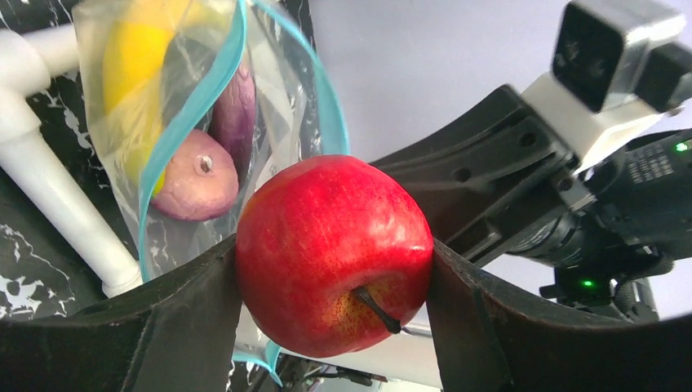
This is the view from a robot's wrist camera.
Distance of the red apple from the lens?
roughly 10.3 cm
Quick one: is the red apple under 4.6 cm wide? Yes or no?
no
